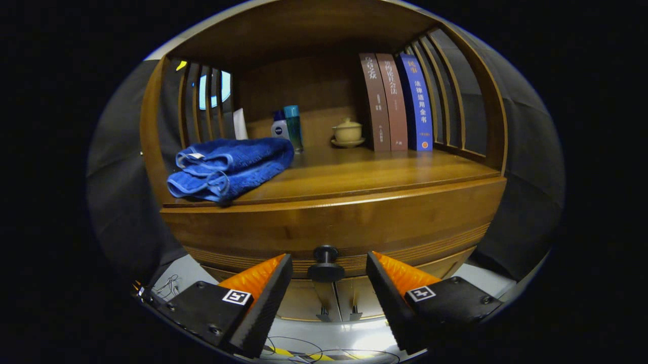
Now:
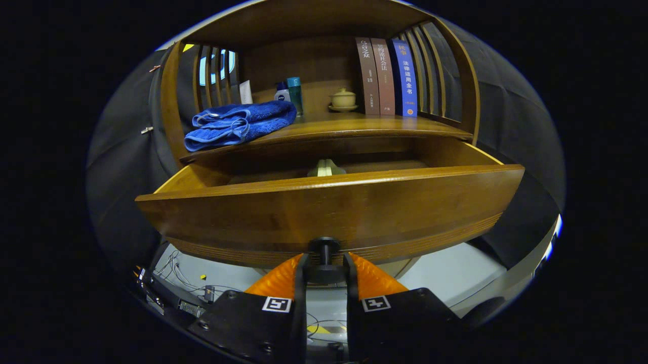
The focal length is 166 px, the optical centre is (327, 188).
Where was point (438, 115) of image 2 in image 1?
[456, 146]
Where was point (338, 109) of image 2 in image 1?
[343, 145]
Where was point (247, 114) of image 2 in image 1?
[229, 161]
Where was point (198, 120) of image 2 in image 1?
[181, 159]
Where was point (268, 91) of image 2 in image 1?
[264, 122]
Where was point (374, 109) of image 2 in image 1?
[384, 145]
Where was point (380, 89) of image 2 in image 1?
[391, 118]
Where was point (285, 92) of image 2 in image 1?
[283, 123]
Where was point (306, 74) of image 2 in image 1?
[305, 101]
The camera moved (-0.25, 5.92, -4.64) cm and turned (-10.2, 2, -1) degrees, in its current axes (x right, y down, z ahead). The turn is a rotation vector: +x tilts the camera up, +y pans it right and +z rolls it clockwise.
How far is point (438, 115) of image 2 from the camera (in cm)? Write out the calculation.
In image 1: (456, 146)
Lens distortion: too large to triangulate
Depth by eye ≈ 27.8 cm
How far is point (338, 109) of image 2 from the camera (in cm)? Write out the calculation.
In image 1: (343, 145)
Lens distortion: too large to triangulate
Depth by eye ≈ 40.3 cm
